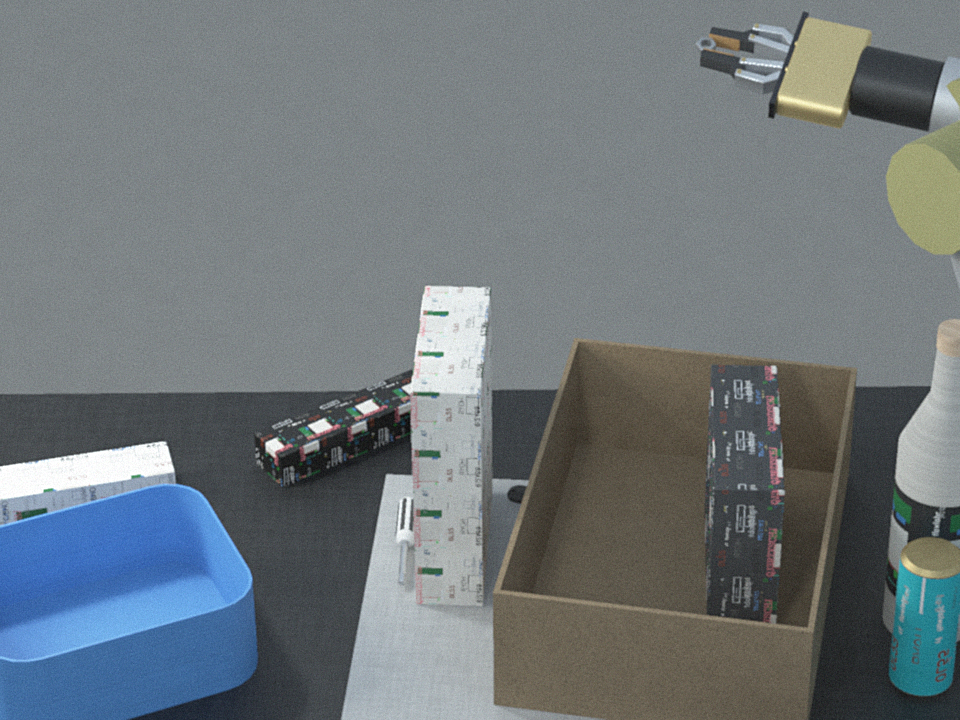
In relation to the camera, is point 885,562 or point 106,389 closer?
point 885,562

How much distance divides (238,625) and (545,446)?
1.036 ft

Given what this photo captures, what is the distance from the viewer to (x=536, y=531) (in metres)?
2.438

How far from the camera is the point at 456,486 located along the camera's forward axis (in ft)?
7.780

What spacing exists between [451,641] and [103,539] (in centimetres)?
32.1

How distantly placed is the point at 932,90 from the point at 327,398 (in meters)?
0.647

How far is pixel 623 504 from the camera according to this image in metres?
2.559

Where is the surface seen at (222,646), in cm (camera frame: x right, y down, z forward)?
(-21.4, 23.8, 232.7)

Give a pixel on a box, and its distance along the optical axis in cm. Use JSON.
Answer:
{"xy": [452, 445], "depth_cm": 234.7}

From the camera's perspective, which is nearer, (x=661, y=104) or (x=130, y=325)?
(x=130, y=325)

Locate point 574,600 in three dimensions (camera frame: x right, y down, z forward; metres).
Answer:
(0.076, 0.194, 2.260)

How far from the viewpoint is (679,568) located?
248.1 centimetres

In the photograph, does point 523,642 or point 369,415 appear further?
point 369,415

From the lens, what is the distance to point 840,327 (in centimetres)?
445.9

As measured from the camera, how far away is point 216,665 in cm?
233.5

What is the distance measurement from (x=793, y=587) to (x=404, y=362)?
197.9 cm

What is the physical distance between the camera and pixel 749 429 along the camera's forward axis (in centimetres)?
238.0

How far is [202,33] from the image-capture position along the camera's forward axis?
5.312 meters
